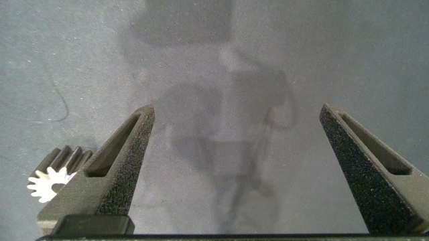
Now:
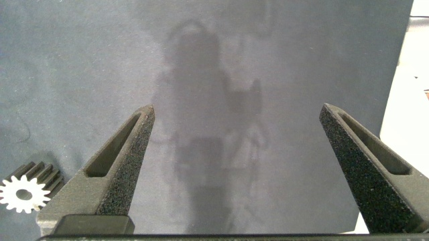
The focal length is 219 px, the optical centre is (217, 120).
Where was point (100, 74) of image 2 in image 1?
[172, 45]
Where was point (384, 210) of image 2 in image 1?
on the gripper
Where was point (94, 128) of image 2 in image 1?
hidden
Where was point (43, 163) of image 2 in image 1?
[81, 148]
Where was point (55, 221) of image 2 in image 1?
on the gripper
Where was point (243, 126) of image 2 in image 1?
hidden
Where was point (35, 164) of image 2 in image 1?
[71, 149]
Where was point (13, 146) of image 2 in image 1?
[44, 126]
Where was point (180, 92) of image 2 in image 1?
[269, 81]
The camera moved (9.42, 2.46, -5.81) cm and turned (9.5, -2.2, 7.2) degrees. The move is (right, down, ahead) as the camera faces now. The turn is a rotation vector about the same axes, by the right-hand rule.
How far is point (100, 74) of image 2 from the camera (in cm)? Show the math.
Match in image 1: (172, 45)
Lens distortion: small
With the camera's turn undone = (172, 45) rotated by (-9.5, 2.2, -7.2) degrees = (176, 89)
Parallax in x = 176 - 100 = 76 px
Pixels from centre = 176 - 217 = -41 px
Depth = (focal length × move right - pixels from centre × move ahead) / parallax = (219 × 9.42 - (-41) × (-5.81)) / 76 = (2062.98 - 238.21) / 76 = 1824.77 / 76 = 24.0 cm
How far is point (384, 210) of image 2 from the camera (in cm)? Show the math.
Match in image 1: it moves with the camera, so can't triangulate
Depth by eye ≈ 7.6 cm
